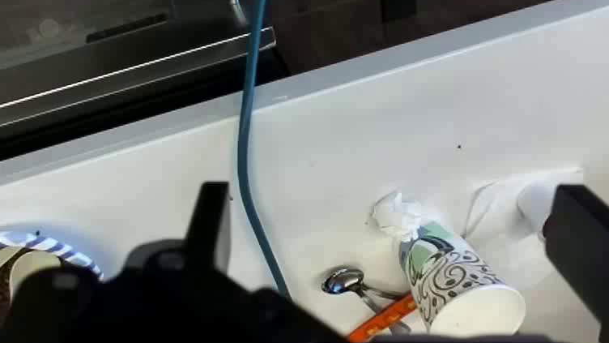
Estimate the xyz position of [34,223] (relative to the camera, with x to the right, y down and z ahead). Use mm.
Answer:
(-220, 42, 476)

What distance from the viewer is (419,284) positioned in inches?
20.95

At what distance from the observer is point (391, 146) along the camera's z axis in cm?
52.6

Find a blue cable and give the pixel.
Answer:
(244, 135)

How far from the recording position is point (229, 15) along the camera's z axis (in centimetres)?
54.1

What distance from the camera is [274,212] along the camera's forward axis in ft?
1.750

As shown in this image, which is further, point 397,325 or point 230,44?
point 397,325

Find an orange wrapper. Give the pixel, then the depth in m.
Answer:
(386,318), 0.638 m

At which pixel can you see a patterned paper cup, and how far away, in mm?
(454, 280), 505 mm

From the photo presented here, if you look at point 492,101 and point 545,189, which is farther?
point 545,189

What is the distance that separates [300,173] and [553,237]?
0.362m

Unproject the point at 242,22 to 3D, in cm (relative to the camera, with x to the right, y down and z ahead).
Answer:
(-5.6, -13.3, 52.3)

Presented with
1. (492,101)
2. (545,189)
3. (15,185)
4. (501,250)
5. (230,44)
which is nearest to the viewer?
(15,185)

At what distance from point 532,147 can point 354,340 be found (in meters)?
0.272

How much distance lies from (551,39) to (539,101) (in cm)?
5.9

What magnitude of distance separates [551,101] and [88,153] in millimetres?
404

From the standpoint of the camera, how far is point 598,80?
546 millimetres

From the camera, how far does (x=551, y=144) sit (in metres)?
0.574

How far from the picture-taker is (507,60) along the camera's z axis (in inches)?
20.01

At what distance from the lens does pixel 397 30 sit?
0.573 m
